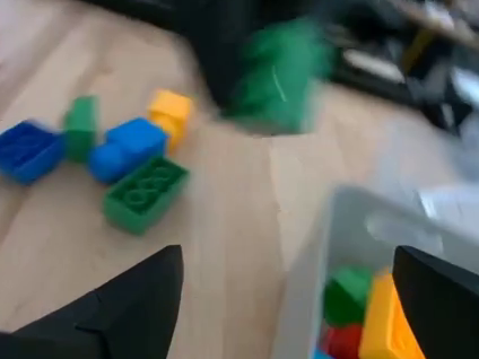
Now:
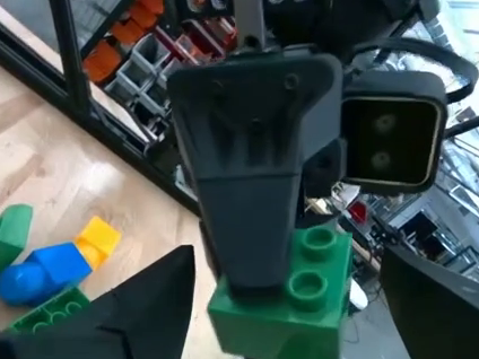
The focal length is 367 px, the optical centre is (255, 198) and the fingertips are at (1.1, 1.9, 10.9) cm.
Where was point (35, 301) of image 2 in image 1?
[124, 173]
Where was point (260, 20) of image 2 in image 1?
out of view
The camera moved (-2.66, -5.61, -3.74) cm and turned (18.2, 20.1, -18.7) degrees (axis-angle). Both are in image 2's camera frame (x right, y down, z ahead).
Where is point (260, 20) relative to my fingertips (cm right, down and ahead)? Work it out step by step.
Match in image 1: out of view, so can't triangulate
Depth ≈ 11.4 cm
Right of the camera = (x − centre x) × depth / focal length = (260 − 255) × 11.4 / 367 = 0.2 cm
Down from the camera = (y − centre y) × depth / focal length = (20 − 198) × 11.4 / 367 = -5.5 cm
From the fingertips = (right, down, depth) − fingertips = (0.2, -5.5, 11.4) − (1.1, 1.9, 10.9) = (-0.9, -7.4, 0.5) cm
If I closed now, would that point be between the fingertips? no
